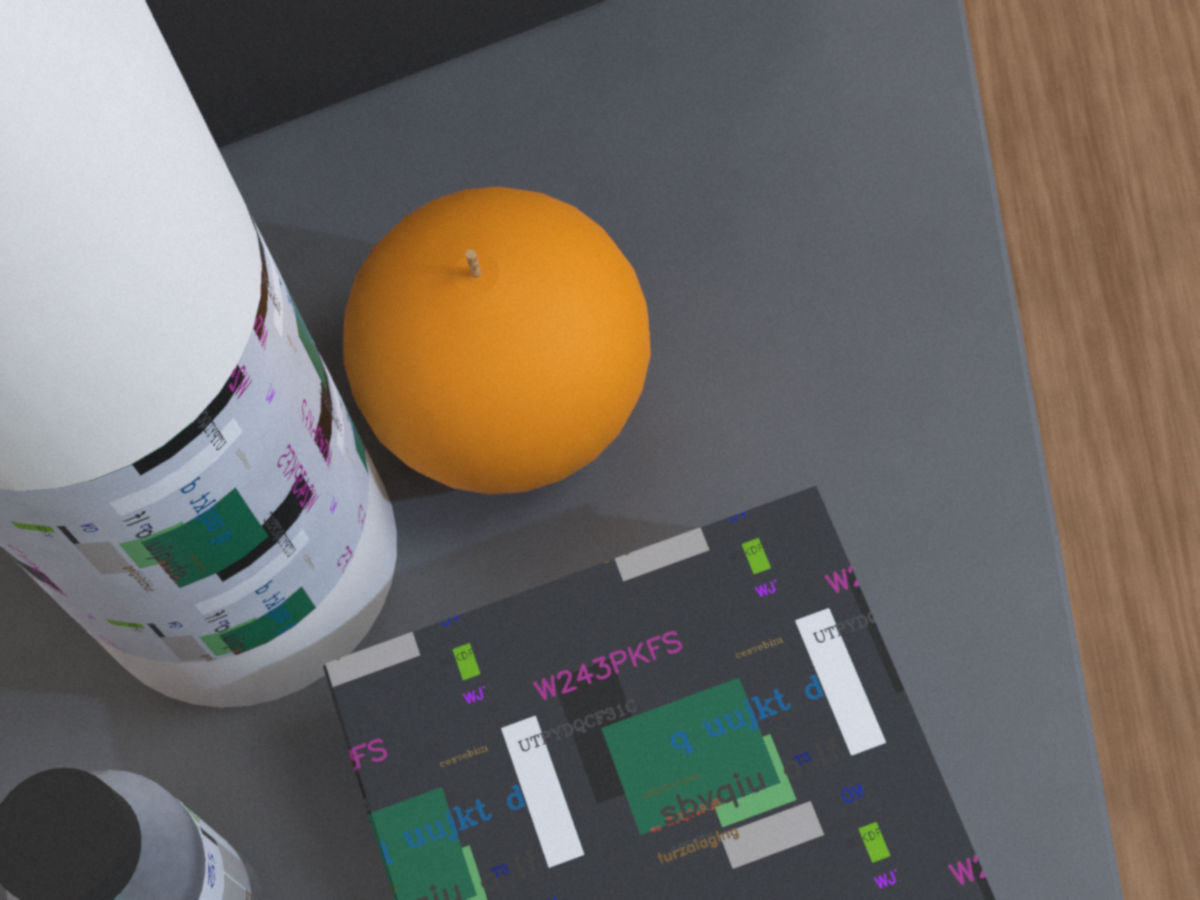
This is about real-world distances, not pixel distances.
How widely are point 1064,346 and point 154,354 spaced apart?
1.25m

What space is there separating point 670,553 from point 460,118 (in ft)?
0.57

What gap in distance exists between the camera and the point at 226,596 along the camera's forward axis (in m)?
0.48

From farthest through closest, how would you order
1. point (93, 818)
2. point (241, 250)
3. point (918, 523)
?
point (918, 523)
point (93, 818)
point (241, 250)

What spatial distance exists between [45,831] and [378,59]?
0.27m

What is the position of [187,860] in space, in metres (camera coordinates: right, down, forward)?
(-0.094, 0.093, 0.462)

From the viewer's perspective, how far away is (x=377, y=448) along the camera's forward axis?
57.6 centimetres

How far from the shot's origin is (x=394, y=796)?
0.50 meters

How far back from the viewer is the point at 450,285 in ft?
1.67

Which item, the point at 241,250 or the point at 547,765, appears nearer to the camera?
the point at 241,250

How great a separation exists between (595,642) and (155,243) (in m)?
0.18

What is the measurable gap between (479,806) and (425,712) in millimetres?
28

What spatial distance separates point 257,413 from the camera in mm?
433

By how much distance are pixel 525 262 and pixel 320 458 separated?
7.6cm

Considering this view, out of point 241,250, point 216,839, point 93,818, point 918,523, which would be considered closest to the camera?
point 241,250

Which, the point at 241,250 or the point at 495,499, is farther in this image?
the point at 495,499

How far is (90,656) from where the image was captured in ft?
1.83

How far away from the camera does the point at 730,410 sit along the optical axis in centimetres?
57.0

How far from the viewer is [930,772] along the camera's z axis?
1.604ft

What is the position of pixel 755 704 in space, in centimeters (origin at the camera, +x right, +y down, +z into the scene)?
(3.8, 6.2, 49.9)

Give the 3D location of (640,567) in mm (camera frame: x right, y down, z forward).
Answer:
(10, 30, 516)

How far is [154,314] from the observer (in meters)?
0.38

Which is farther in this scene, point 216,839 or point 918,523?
point 918,523
